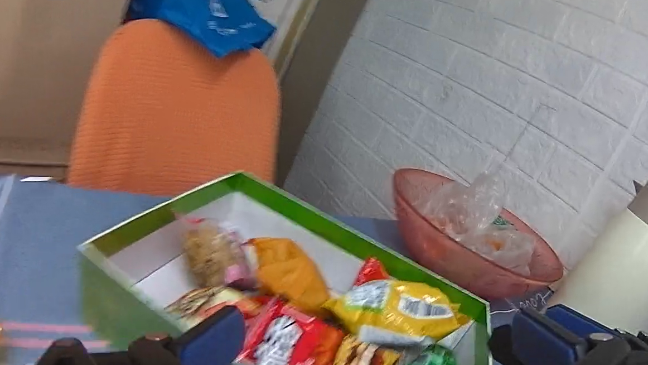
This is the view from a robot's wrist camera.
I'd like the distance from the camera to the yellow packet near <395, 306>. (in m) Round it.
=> It's about 0.30m away.
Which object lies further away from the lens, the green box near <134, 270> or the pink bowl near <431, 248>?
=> The pink bowl lies farther out.
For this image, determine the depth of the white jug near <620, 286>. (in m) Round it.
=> About 0.41m from the camera.
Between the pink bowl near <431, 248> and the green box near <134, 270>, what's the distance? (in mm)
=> 304mm
